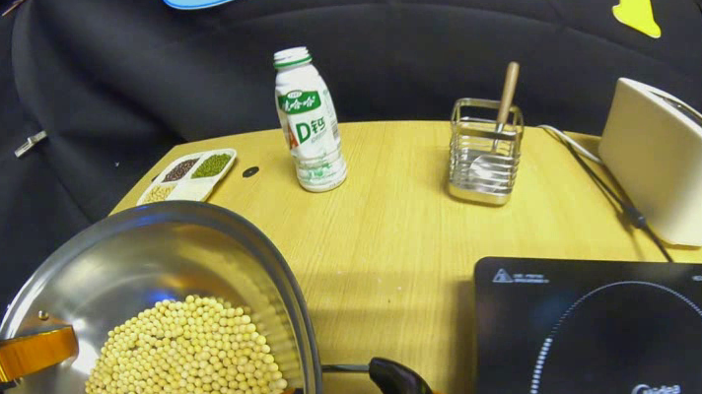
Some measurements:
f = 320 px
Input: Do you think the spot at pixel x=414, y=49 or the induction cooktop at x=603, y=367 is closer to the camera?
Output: induction cooktop at x=603, y=367
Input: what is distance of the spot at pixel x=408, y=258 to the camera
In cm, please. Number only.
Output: 30.1
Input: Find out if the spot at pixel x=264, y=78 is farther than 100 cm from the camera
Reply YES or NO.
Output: NO.
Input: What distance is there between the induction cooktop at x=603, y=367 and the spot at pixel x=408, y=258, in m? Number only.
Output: 0.212
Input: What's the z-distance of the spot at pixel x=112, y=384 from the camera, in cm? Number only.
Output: 14.5
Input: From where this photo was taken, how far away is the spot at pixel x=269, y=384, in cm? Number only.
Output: 14.8
